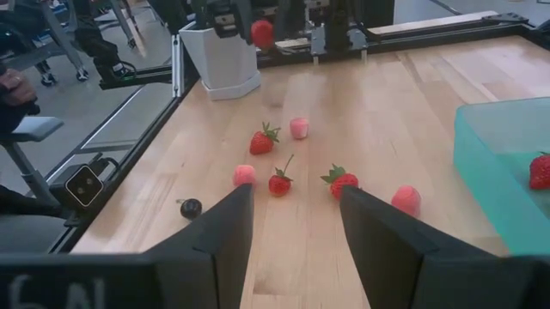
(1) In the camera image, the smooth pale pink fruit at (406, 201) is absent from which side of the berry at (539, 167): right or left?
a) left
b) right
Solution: b)
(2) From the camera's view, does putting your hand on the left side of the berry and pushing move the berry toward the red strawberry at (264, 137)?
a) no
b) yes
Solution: a)
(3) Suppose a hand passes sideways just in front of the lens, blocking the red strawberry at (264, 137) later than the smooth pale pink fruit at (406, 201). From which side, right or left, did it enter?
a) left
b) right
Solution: b)
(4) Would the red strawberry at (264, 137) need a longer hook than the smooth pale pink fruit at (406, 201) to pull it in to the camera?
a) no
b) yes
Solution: b)
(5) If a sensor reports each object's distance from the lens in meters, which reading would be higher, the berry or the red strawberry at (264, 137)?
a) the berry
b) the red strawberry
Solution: b)
